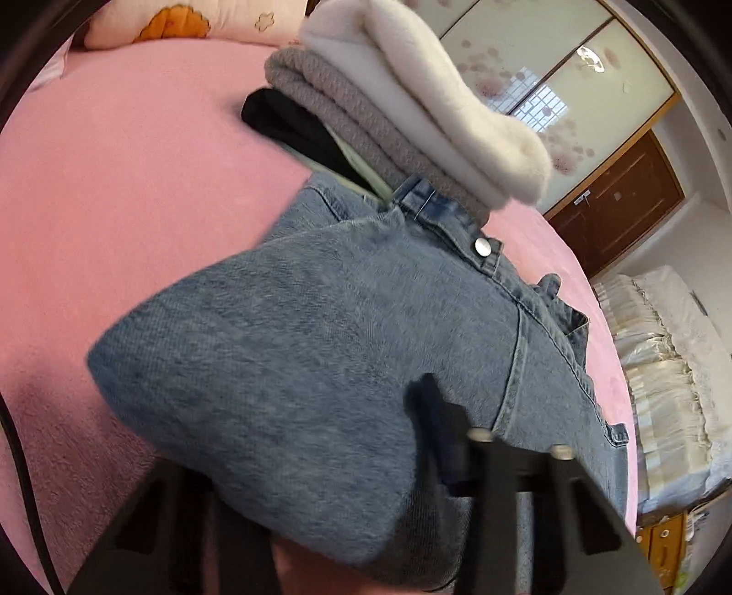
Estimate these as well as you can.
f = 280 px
Could you estimate how far pixel (x=375, y=405) is from the camera in millimeters? Answer in JSON. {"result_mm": 97}
How far into the scene is pixel (x=570, y=229), counting from the camera in millimeters? Answer in JSON. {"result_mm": 2146}
Taking 260 mm as the threshold, is pixel (x=555, y=409) beyond it from the camera? Answer in JSON. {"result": false}
How far from the camera would you say pixel (x=368, y=493) is in millimeters? Answer in JSON. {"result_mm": 71}
Distance of pixel (x=162, y=426) from the lens in millimeters? Answer in JSON. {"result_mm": 57}
Could you estimate how far pixel (x=212, y=435) is from the camera in millimeters? Answer in JSON. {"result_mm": 60}
Depth of pixel (x=148, y=219) from the viewer in millimeters? Answer in JSON. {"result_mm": 118}
Pixel (x=570, y=229) is how far from pixel (x=555, y=409) in millimeters? Answer in JSON. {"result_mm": 2863}
